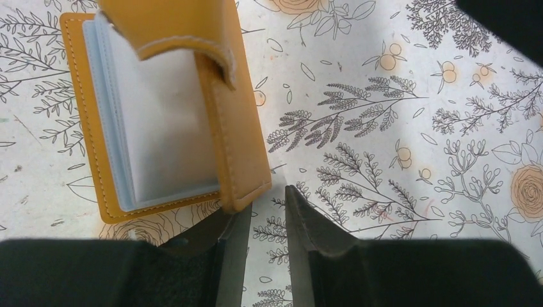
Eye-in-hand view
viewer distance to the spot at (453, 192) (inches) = 7.1
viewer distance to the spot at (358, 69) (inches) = 6.7
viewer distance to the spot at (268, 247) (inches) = 6.0
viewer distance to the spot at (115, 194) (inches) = 5.2
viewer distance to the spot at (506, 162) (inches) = 7.5
